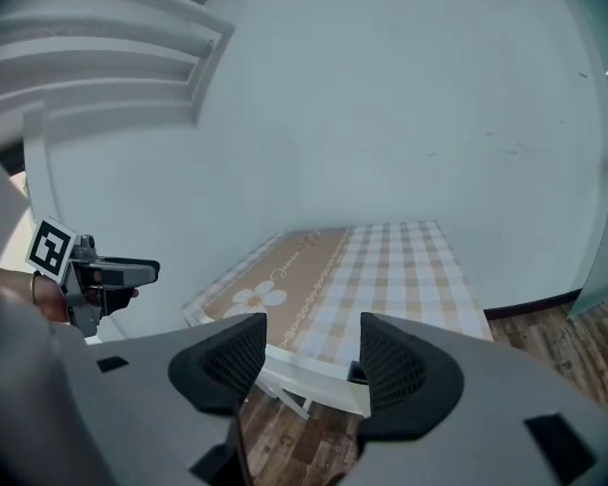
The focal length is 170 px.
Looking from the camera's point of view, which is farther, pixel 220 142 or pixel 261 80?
pixel 220 142

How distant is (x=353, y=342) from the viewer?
11.10 inches

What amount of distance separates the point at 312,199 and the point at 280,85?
1.951 feet

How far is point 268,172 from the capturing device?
2.915 ft

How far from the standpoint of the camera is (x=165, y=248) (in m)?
0.832

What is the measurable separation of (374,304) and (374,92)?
2.548 feet

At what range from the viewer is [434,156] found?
546 mm

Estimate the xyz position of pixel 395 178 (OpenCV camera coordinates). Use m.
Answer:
(0.390, -0.275, 0.651)

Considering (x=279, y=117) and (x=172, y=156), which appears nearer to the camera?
(x=279, y=117)

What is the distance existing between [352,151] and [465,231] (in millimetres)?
636

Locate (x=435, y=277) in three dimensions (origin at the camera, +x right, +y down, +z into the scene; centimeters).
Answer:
(30.9, 8.5, 34.5)

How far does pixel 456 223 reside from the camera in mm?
613

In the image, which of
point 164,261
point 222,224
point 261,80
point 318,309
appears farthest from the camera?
point 222,224

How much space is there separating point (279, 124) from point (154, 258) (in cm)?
95.1

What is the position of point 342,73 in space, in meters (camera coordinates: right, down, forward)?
(0.151, -0.715, 0.532)

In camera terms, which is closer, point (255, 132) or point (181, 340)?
point (181, 340)

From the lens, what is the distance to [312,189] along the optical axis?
2.724 feet

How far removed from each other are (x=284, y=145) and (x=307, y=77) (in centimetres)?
33.9

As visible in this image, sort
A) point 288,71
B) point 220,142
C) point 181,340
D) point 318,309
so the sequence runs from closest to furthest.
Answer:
point 181,340
point 318,309
point 288,71
point 220,142

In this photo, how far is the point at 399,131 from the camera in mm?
563

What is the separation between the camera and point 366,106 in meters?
0.568

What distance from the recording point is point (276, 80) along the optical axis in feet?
2.111

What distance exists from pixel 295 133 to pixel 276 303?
73.8 centimetres
